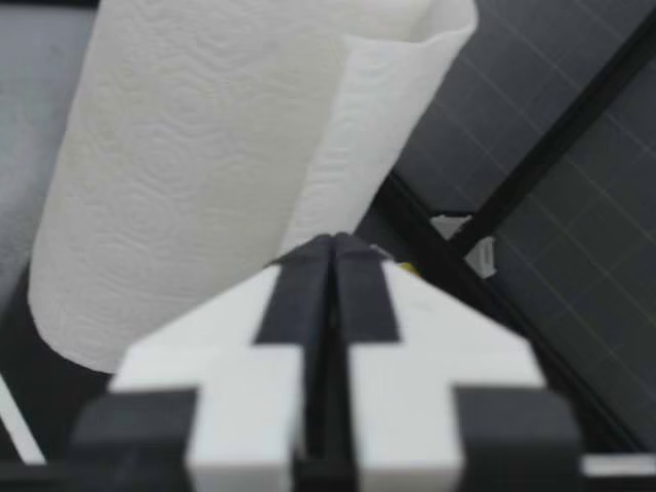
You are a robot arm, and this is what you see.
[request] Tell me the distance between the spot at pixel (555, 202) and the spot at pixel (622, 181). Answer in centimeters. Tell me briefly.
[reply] Around 6.5 centimetres.
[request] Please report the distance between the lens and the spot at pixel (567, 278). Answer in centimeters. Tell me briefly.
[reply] That's 61.3 centimetres.
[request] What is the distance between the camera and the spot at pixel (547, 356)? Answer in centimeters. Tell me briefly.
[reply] Close to 61.1 centimetres.
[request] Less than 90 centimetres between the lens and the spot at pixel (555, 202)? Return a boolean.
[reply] True
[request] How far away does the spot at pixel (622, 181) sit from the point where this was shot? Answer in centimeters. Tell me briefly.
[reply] Maybe 56.2 centimetres.
